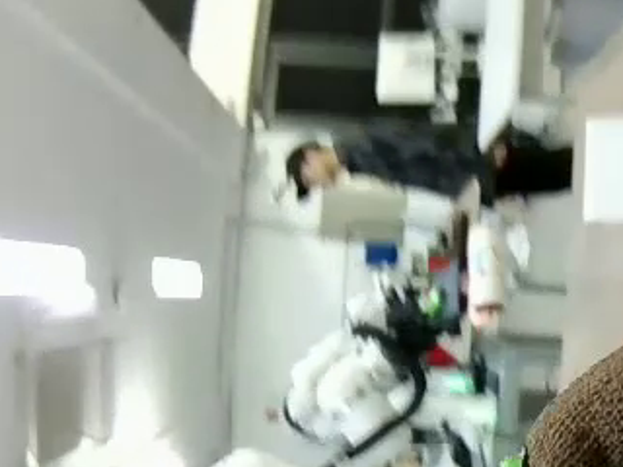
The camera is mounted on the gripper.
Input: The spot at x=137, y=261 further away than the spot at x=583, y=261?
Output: Yes.
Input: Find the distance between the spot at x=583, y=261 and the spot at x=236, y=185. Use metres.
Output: 5.07
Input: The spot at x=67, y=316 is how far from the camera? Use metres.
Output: 3.11
